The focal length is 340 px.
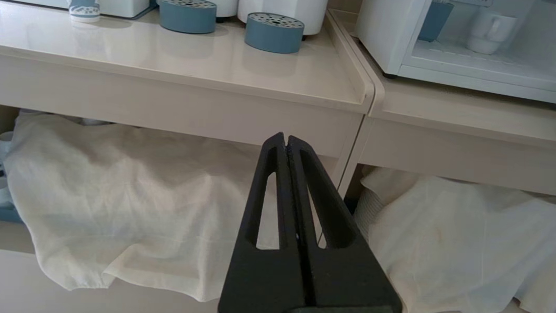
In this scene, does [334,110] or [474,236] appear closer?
[334,110]

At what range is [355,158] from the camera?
23.22 inches

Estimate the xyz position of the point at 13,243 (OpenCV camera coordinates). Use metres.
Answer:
(-0.622, 0.205, 0.759)

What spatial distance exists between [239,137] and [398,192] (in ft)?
1.349

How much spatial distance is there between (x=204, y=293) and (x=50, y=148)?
0.496 meters

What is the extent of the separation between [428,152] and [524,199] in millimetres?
361

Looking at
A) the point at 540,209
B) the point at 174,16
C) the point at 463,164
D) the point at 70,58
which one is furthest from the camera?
the point at 540,209

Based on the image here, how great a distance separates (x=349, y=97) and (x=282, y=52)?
205 millimetres

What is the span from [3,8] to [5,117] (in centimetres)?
33.7

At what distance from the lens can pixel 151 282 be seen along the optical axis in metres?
0.766

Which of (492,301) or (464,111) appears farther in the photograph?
(492,301)

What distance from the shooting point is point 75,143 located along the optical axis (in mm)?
791

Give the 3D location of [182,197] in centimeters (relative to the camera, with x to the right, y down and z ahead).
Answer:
(-21.6, 9.1, 75.8)

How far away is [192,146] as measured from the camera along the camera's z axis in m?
0.810

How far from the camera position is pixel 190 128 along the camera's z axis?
1.821ft

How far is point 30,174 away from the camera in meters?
0.751

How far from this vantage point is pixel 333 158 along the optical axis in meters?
0.601

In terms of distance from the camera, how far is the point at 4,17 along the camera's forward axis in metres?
0.584

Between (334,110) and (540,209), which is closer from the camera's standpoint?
(334,110)

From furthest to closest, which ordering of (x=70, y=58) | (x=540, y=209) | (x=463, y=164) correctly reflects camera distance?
(x=540, y=209), (x=463, y=164), (x=70, y=58)

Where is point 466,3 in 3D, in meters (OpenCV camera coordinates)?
(0.406, -0.330, 0.761)

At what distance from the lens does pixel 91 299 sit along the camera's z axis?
83.1 cm

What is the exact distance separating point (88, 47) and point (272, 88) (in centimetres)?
30.3
